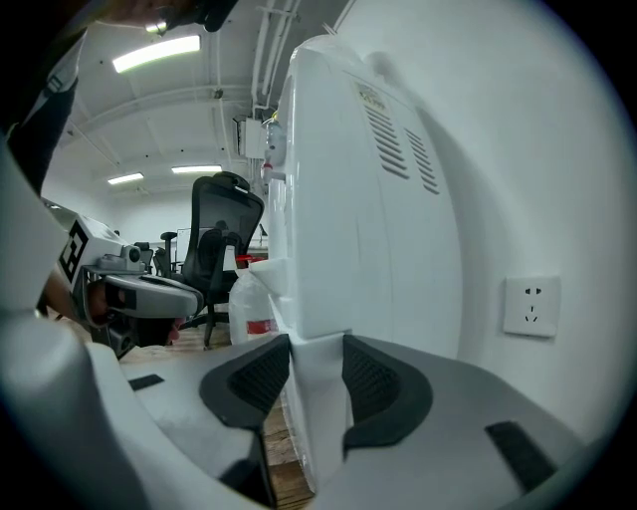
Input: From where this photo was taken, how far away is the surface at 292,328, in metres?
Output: 0.108 m
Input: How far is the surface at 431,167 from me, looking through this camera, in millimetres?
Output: 188 mm
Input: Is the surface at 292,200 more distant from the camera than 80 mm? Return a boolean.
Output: true
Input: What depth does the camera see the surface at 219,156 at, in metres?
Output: 2.892 m
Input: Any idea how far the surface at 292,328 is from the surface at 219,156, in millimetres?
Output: 4536 mm
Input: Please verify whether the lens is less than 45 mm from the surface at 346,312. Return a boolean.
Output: false
